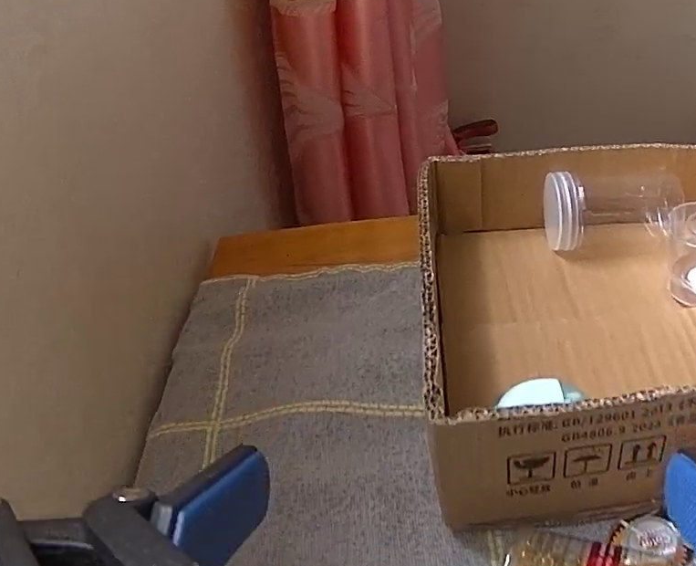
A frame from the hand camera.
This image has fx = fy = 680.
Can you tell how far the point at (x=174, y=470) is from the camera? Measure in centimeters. about 35.3 centimeters
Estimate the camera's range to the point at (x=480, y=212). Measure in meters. about 0.473 meters
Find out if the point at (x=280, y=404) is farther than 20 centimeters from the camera yes
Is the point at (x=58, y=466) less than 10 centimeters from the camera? no
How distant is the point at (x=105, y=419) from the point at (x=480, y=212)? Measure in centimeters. about 28.6 centimeters
